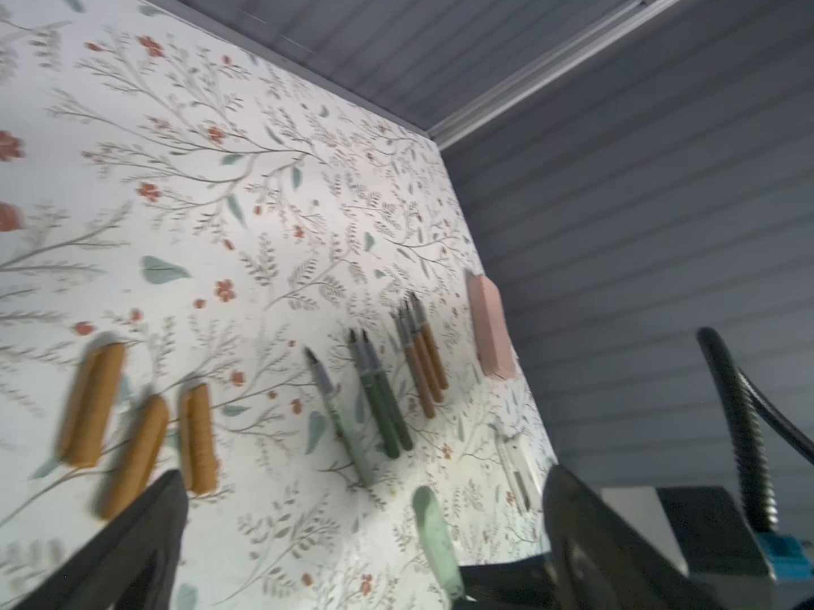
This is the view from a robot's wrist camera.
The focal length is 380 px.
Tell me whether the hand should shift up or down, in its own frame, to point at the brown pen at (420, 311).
To aim directly at the brown pen at (420, 311), the end effector must shift, in its own frame, down.

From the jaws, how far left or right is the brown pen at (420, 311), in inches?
The side-to-side move that centers the gripper on the brown pen at (420, 311) is 3.0 in to the right.

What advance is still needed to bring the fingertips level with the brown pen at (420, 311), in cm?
Counting only the direction the gripper points, the brown pen at (420, 311) is ahead of the jaw tips by 35.0 cm.

